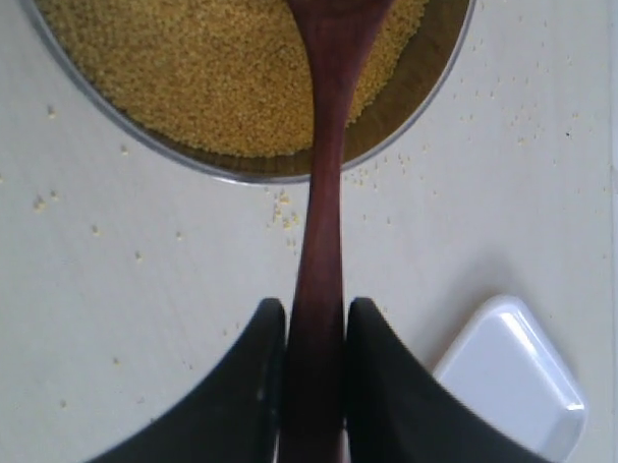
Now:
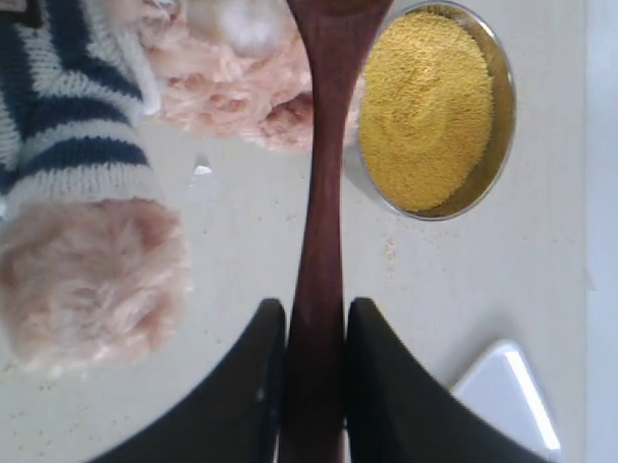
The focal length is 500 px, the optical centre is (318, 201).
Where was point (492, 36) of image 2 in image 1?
out of view
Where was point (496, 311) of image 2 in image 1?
[483, 259]
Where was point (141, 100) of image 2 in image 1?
out of view
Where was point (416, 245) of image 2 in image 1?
hidden
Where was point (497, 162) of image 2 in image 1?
[454, 21]
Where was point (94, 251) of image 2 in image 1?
out of view
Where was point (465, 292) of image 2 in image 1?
[431, 244]
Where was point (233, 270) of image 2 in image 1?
out of view
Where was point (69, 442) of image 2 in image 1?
out of view
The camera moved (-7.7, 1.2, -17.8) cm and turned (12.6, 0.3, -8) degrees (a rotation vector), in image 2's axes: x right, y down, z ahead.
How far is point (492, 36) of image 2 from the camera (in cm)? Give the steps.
Match in image 1: out of view, so can't triangulate
Depth by eye ≈ 34.3 cm
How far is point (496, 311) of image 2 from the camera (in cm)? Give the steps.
Match in image 1: (483, 259)
Lens distortion: small
Without the rotation = (483, 259) rotated by (-12.6, -0.3, 8) degrees = (471, 399)
Parallax in y = 399 - 311 = 88 px
Pixels from centre = 399 - 201 = 198 px
Depth = (focal length * move down - pixels from centre * move ahead) / parallax = (500 * 1.2 - 198 * (-17.8)) / 88 = (600 - (-3524.4)) / 88 = 4124.4 / 88 = 46.9 cm
